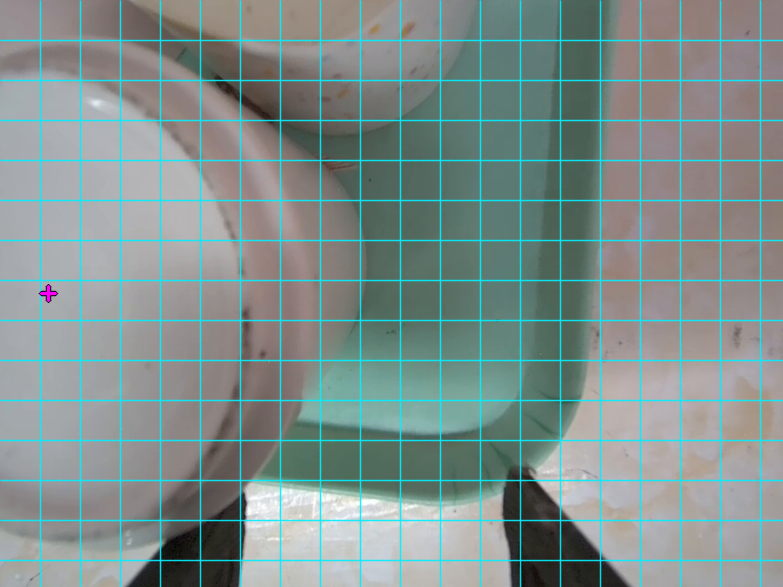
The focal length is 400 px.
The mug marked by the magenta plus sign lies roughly 3 inches from the fingertips.
